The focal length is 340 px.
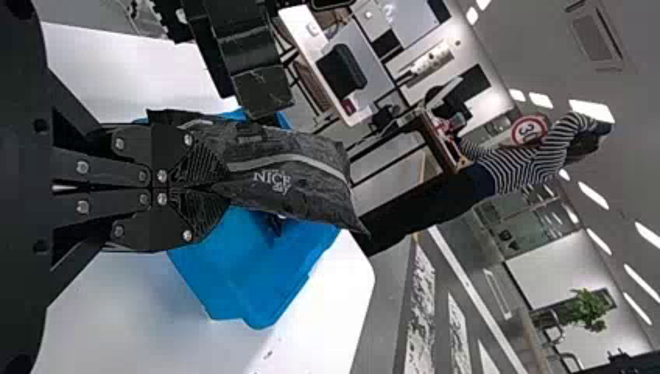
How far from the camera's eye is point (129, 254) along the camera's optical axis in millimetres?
328

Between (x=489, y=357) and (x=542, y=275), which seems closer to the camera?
(x=489, y=357)

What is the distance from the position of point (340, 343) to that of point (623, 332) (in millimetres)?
9293

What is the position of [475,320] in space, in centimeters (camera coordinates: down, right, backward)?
(181.3, 188.5, -451.9)

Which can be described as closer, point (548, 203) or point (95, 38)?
point (95, 38)

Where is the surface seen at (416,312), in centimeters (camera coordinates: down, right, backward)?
(112.7, 71.9, -299.0)

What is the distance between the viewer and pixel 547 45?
14.367 ft

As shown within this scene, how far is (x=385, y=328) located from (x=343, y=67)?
1822mm

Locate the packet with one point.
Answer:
[304, 176]

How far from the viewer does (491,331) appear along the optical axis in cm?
488.1

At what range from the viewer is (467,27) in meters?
6.41

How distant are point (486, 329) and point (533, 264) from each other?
3.37 meters

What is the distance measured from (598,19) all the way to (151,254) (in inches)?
168.05

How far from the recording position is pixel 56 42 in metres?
0.37

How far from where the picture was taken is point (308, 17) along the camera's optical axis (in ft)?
5.88

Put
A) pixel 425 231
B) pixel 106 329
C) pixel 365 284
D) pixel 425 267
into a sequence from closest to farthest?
pixel 106 329, pixel 365 284, pixel 425 267, pixel 425 231

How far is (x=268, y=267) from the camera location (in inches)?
17.61

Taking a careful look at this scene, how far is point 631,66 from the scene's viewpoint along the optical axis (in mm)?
3167
